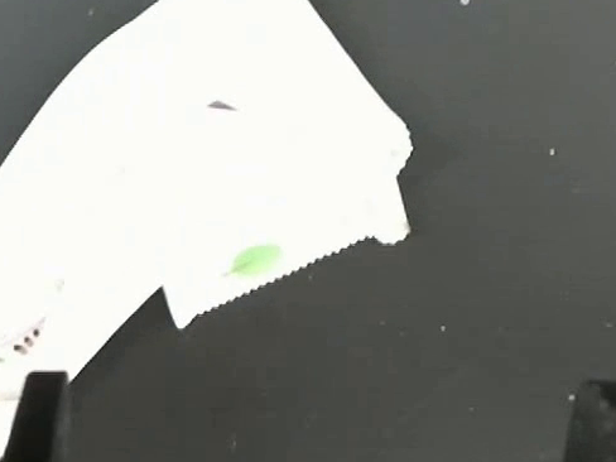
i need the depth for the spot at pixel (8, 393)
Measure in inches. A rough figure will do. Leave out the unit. 14
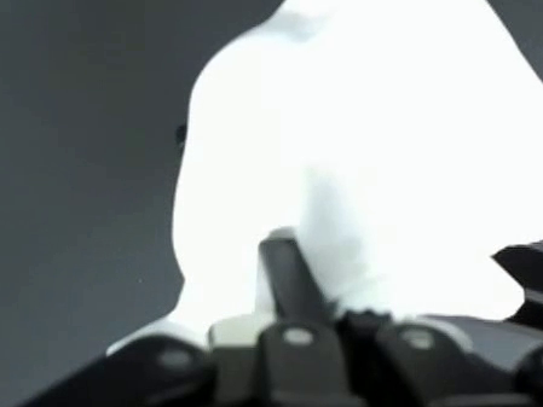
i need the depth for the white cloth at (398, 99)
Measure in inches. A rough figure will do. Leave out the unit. 7
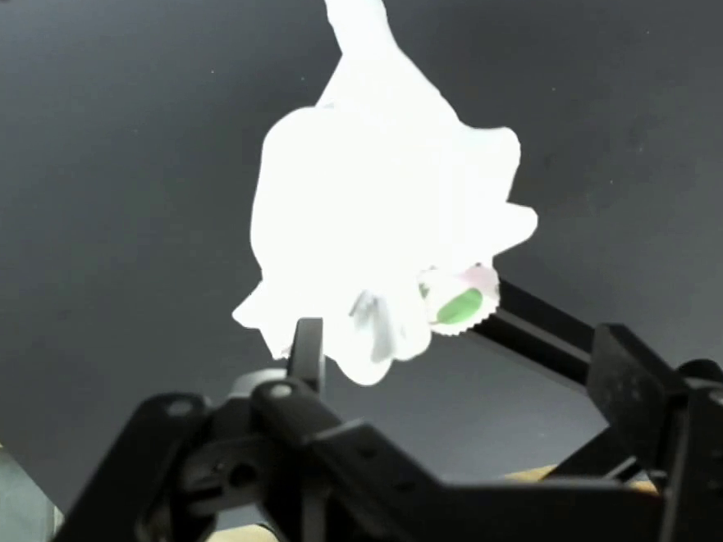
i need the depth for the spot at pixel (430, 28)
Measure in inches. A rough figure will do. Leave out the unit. 15
